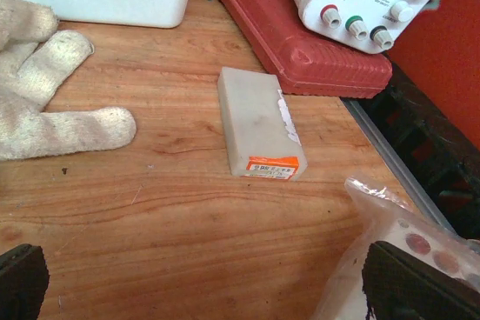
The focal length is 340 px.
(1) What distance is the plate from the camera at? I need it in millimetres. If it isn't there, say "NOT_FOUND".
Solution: NOT_FOUND
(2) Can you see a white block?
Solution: yes
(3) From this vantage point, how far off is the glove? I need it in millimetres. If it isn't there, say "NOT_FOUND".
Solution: 228 millimetres
